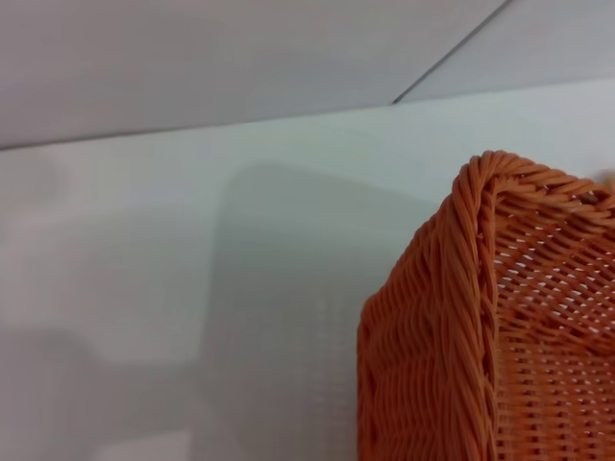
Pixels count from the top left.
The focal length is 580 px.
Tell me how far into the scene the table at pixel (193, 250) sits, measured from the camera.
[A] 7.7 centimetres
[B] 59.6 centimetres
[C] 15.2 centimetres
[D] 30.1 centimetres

D

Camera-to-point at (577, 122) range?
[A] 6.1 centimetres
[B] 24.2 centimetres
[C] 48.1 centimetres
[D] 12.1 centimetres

C

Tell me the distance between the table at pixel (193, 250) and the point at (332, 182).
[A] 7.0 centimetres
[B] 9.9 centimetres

B

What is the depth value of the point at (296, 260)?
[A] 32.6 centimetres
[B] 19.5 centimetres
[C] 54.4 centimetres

A

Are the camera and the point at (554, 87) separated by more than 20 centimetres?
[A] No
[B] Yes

B

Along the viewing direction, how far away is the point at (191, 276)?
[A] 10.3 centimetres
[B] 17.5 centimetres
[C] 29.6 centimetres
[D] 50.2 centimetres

C

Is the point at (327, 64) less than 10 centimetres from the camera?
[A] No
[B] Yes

A

